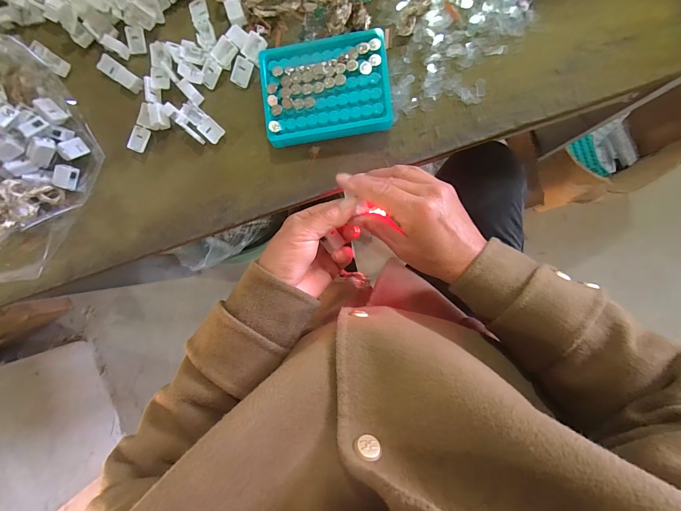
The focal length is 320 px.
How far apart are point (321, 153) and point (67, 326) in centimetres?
128.3

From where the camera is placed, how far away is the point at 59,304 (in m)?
1.106

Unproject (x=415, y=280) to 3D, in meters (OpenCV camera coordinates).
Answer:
(0.092, 0.030, 0.393)

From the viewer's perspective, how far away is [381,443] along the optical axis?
0.633ft

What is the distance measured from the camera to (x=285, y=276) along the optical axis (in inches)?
10.87

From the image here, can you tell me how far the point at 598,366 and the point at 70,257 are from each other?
1.806 ft

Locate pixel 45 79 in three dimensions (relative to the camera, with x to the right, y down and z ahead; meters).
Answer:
(-0.327, -0.196, 0.356)

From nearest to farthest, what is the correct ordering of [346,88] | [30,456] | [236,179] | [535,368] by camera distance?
[535,368] → [346,88] → [236,179] → [30,456]

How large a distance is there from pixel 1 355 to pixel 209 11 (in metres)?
1.371

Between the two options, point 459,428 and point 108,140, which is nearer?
point 459,428

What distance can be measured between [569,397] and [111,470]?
0.383 metres

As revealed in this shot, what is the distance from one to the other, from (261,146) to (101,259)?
237 millimetres

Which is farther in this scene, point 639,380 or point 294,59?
point 294,59

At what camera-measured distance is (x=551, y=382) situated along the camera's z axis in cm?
27.1

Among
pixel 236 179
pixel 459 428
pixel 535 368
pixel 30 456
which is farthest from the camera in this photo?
pixel 30 456

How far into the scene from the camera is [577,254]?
3.221ft

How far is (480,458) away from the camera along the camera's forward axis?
164 mm

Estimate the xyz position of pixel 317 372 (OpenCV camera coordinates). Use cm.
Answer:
(-1.6, 8.3, 22.6)

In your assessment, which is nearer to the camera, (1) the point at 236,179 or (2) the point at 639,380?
(2) the point at 639,380

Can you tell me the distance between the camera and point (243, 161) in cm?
36.1

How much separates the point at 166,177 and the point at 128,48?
15.2 cm

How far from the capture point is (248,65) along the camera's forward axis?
0.349 m

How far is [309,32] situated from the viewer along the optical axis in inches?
13.25
